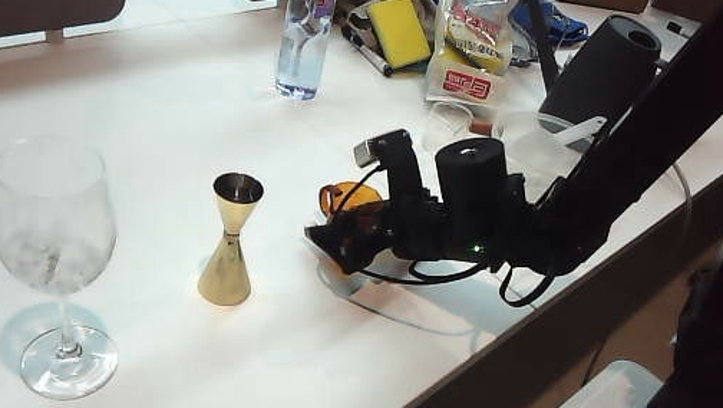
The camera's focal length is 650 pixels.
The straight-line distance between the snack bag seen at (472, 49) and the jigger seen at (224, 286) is 23.0 in.
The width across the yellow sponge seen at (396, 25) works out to 2.8 in.
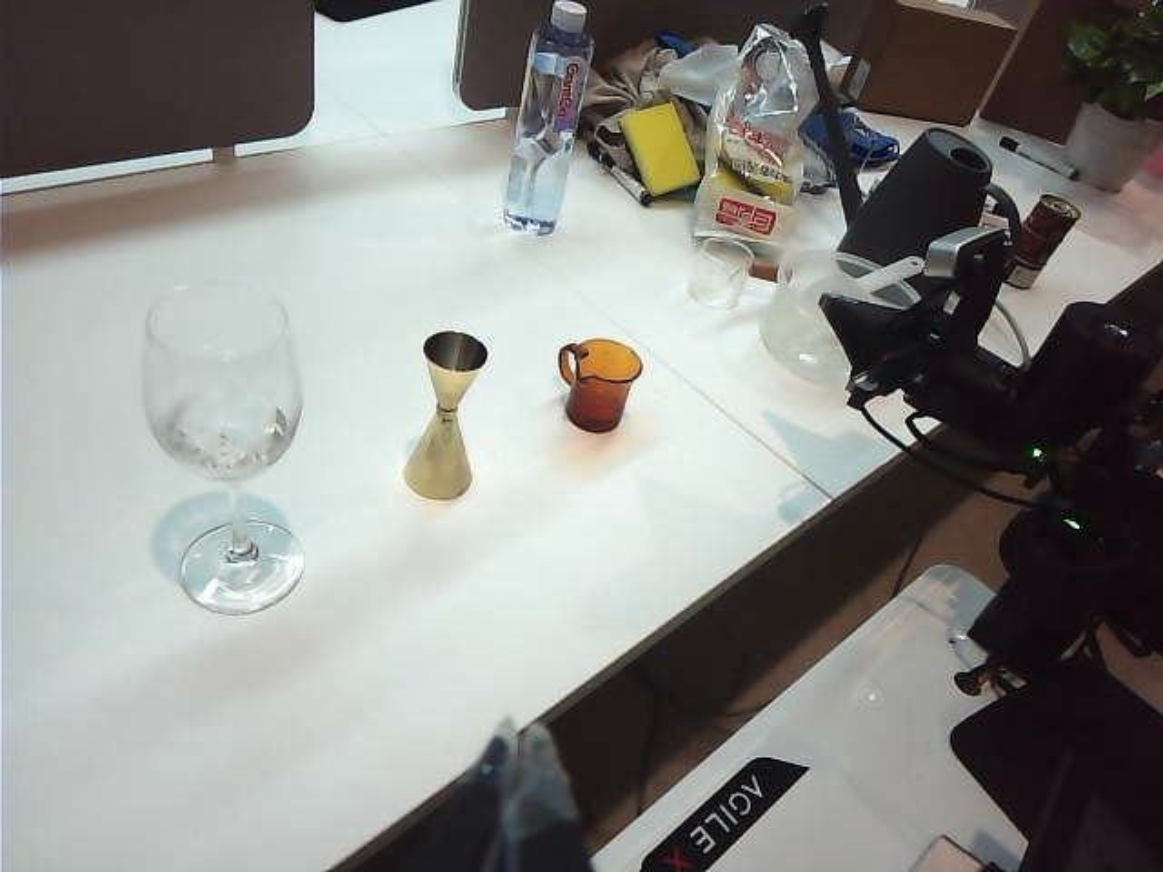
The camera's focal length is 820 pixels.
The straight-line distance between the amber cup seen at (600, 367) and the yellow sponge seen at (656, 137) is 18.4 in.
